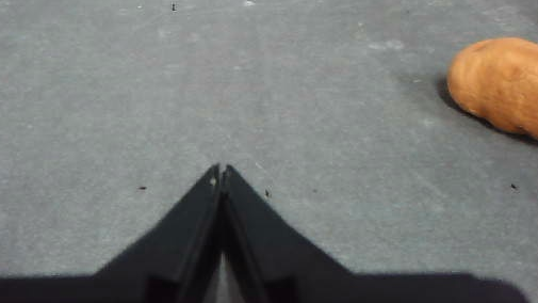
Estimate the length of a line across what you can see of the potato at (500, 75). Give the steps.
Physical size ≈ 6.0 cm
Endpoints: (500, 38), (500, 129)
Apparent size = 129 - 38 = 91 px
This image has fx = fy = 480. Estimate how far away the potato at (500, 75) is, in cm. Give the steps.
Distance from the camera = focal length * physical size / apparent size = 480 * 6.0 / 91 = 31.6 cm
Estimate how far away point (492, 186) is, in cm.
28.2
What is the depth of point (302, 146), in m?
0.310
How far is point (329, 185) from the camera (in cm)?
28.1
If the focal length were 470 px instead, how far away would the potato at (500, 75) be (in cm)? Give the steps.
Distance from the camera = focal length * physical size / apparent size = 470 * 6.0 / 91 = 31.0 cm
